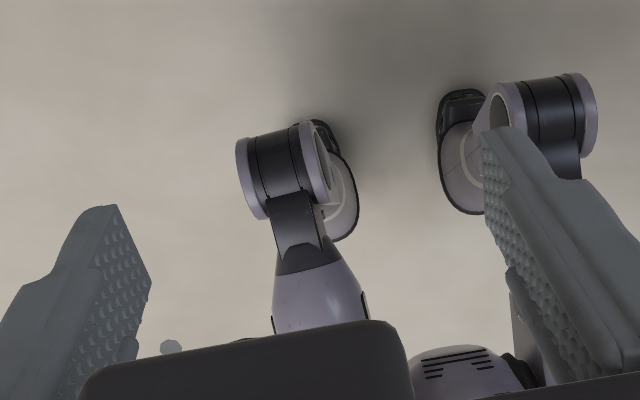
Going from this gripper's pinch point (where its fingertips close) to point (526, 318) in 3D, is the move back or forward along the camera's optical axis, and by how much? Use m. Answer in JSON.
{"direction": "back", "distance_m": 0.033}

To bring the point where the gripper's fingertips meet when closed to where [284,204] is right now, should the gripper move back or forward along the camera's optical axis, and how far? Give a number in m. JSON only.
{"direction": "forward", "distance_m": 0.562}

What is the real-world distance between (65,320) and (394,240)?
47.01 inches

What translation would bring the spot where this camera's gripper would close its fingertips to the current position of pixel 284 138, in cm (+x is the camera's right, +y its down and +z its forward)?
(-4.0, -7.9, 56.4)

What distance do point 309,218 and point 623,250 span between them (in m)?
0.620

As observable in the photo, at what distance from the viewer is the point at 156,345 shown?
4.670ft

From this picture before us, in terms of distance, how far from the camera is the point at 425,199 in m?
1.236

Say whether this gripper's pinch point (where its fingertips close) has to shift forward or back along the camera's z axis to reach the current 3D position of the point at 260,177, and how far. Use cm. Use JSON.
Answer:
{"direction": "forward", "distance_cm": 55.4}

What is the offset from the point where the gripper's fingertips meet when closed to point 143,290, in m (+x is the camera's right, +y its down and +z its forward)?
(-0.044, 0.022, 0.002)

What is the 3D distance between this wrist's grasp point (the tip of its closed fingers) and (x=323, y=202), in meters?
0.583

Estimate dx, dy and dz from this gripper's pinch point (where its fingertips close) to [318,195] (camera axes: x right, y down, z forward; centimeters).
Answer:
(0.2, -0.9, 56.5)

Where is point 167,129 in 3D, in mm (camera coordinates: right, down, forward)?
(-292, -135, 1124)

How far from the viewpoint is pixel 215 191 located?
120.2 cm

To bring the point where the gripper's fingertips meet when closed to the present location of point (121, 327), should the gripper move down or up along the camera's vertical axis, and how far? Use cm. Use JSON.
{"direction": "down", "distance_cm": 2.8}

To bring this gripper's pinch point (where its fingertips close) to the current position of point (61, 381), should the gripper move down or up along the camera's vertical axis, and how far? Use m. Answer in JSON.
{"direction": "down", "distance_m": 0.030}

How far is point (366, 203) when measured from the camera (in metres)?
1.235

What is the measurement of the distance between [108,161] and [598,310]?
1.161m

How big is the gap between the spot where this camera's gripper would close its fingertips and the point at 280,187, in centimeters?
55.8

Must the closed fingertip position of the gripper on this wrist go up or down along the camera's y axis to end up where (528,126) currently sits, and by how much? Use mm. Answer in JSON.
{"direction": "up", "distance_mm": 89}

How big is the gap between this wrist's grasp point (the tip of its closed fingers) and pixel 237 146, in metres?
0.587
